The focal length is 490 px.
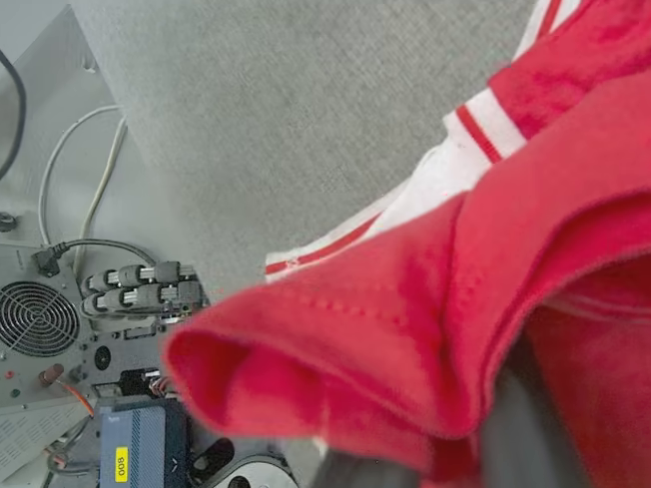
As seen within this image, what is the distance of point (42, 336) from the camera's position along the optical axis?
0.749 meters

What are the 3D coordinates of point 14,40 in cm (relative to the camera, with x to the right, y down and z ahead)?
(-51.7, -34.6, 93.7)

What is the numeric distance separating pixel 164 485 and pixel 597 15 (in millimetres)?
511

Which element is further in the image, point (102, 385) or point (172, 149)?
point (102, 385)

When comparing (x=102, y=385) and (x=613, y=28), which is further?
(x=102, y=385)

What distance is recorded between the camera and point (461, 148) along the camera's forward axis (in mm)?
133

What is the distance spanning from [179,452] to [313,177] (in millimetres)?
400

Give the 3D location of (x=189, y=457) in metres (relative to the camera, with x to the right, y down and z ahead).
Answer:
(-0.127, 0.204, 0.511)

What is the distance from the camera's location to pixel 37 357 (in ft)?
2.382

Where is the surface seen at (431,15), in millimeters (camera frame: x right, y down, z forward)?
(38, -85, 174)

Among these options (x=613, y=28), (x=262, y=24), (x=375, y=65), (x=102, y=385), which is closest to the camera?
(x=613, y=28)

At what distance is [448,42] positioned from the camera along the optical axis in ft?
0.554

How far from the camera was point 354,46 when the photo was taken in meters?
0.194

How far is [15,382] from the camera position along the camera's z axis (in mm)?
684

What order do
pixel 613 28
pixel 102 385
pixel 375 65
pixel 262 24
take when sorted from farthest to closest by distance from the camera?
1. pixel 102 385
2. pixel 262 24
3. pixel 375 65
4. pixel 613 28

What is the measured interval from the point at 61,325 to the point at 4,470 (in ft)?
0.644

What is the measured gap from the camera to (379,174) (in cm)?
18.0

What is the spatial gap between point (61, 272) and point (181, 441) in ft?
1.441

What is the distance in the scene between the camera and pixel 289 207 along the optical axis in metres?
0.207

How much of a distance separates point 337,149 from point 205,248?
3.29 inches

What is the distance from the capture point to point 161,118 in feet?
0.880

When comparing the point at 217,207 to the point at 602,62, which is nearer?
the point at 602,62

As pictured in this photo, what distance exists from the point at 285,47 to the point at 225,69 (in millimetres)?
36
